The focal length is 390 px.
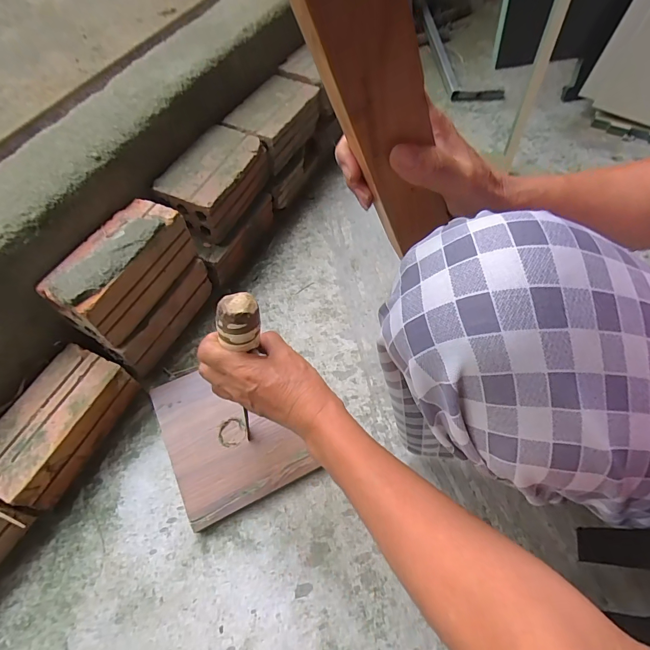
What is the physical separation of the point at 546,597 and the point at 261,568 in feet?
1.089

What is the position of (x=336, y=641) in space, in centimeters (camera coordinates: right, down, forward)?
(1.2, 32.6, 39.8)

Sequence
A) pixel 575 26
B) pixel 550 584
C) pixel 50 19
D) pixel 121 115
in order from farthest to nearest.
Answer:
pixel 575 26
pixel 50 19
pixel 121 115
pixel 550 584

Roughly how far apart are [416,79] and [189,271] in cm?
41.6

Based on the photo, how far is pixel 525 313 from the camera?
0.162 m

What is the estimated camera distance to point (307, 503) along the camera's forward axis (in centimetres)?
46.5

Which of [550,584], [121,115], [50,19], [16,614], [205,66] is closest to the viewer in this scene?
[550,584]

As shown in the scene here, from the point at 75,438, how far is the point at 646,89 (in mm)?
1291

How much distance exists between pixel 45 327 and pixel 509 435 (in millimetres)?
487

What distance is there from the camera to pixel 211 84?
1.911ft

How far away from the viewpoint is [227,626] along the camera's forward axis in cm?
40.2

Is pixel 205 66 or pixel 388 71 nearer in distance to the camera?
pixel 388 71

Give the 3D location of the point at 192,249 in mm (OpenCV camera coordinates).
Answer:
(-184, -105, 533)

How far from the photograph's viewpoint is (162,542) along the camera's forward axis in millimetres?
439

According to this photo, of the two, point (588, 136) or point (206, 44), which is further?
point (588, 136)

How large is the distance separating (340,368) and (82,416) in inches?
12.63

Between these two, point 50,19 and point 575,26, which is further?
point 575,26

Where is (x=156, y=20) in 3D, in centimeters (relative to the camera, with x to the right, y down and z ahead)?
(-31.6, -57.3, 72.5)

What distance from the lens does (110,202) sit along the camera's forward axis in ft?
1.574

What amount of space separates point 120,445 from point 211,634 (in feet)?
0.776

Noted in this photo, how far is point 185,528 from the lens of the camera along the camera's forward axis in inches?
17.52

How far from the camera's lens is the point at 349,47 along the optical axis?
0.178 m

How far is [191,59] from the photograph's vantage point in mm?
568
